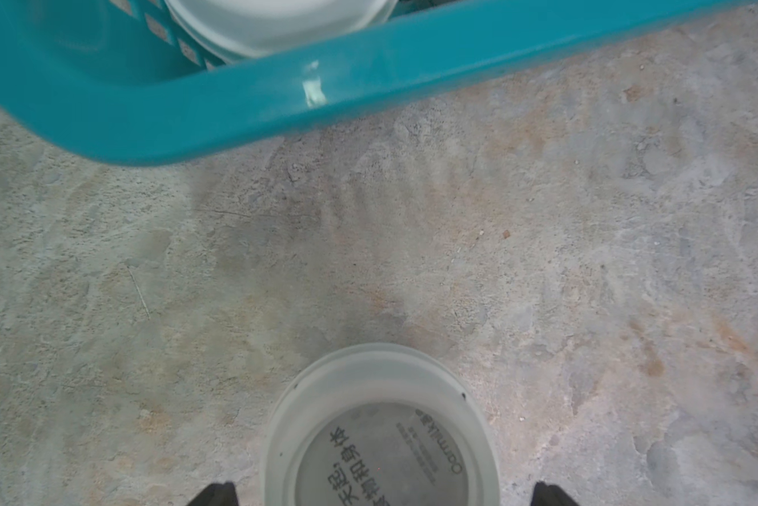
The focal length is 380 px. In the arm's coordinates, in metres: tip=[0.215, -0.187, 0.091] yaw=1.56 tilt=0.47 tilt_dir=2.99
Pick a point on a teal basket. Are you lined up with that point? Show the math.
Teal basket: at (67, 40)
Going straight down, the gripper lands at: (375, 395)
Error right in the image ~ -0.070 m
Error up in the image ~ 0.098 m
Image right, in the arm's axes = (cos(yaw), sin(yaw)) = (cos(1.56), sin(1.56)) = (0.011, 1.000)
Image up, in the arm's axes = (-sin(yaw), cos(yaw)) = (-1.000, 0.011)
Move = error right * image right + error up * image up = -0.070 * (0.011, 1.000) + 0.098 * (-1.000, 0.011) = (-0.099, -0.069) m
New position = tip + move = (0.215, -0.187) + (-0.099, -0.069) = (0.116, -0.256) m
Length of the move = sqrt((-0.099)**2 + (-0.069)**2) = 0.121 m
Lined up (within 0.02 m)? 0.121 >= 0.02, so no
